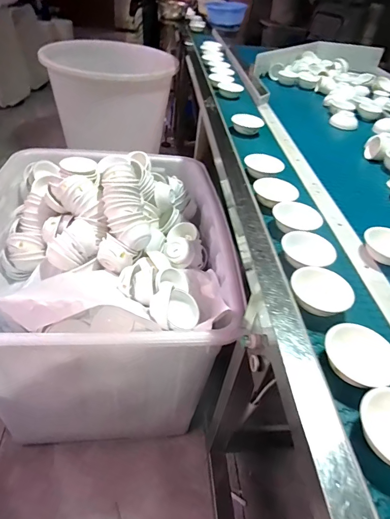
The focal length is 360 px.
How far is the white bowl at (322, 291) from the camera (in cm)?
68.3
